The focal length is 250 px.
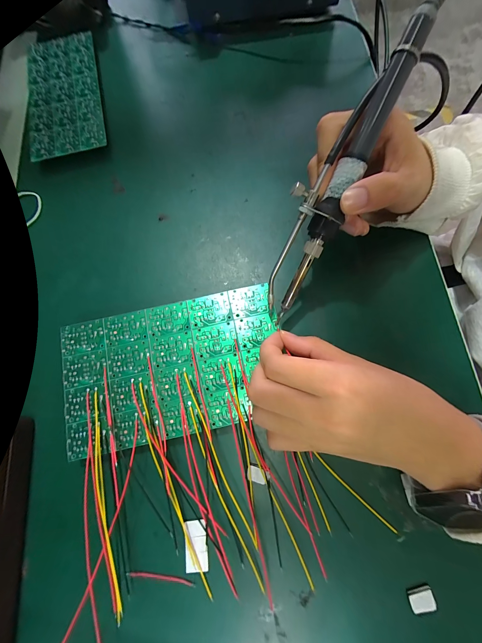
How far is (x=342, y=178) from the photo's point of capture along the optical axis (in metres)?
0.155

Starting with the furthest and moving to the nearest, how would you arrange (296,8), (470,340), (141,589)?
(296,8) > (470,340) > (141,589)

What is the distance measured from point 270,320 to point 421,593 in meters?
0.204

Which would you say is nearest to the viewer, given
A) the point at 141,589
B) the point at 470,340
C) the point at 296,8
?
the point at 141,589

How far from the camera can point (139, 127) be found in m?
0.276

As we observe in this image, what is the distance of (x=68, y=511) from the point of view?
184 mm

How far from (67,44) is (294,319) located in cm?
40.9

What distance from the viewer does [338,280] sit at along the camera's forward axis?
223 mm

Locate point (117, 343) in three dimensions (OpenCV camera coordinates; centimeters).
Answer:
(-9.9, 1.8, 20.2)

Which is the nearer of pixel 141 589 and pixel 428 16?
pixel 428 16

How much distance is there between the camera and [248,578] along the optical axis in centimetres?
17.0

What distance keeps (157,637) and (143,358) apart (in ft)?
0.598

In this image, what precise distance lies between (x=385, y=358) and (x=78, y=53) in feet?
1.507

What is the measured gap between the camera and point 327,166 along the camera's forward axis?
154mm

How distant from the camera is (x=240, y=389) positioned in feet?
0.624

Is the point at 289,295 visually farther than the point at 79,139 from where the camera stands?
No

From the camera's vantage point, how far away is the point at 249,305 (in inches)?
8.11

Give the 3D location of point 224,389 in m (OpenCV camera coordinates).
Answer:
(-0.012, 0.051, 0.190)

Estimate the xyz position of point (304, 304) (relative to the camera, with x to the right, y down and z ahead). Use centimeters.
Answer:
(5.5, -1.5, 21.8)

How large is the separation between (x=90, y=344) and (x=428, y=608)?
0.294 m

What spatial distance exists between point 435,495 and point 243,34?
18.26 inches

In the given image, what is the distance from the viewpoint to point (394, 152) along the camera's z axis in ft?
0.533

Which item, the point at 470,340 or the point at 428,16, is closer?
the point at 428,16
